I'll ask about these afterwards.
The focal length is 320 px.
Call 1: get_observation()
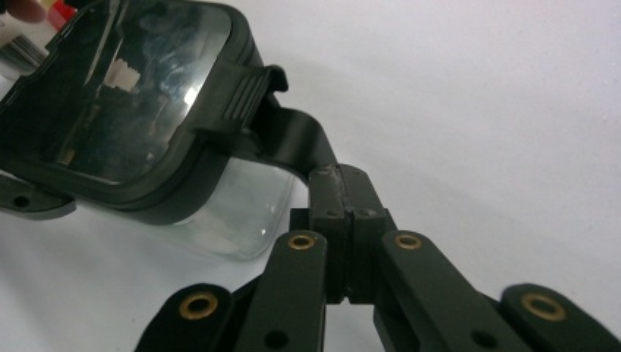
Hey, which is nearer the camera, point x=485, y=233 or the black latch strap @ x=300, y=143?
the black latch strap @ x=300, y=143

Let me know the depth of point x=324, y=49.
approximately 20.4 cm

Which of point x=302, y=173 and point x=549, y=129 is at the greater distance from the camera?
point x=549, y=129

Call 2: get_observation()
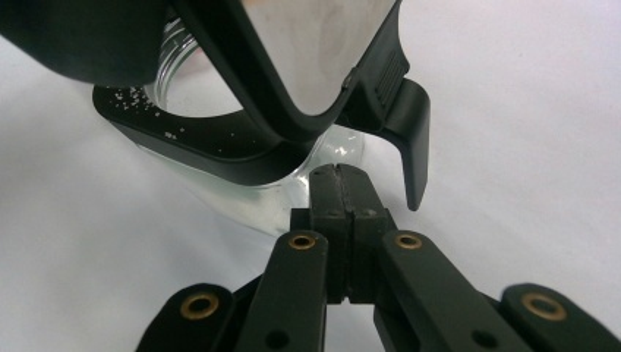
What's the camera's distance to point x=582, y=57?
approximately 15.6 cm

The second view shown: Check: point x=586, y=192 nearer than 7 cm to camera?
nope

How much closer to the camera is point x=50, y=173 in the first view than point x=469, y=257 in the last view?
3.2 cm

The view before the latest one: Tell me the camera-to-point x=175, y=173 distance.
approximately 9.0 cm

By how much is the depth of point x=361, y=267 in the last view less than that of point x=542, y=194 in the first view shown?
5.8 cm

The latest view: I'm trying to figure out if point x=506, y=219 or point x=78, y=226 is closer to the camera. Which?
point x=506, y=219

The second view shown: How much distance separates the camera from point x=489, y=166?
approximately 14.3 cm

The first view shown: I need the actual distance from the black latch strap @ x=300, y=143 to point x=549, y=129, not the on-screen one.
approximately 12.9 cm

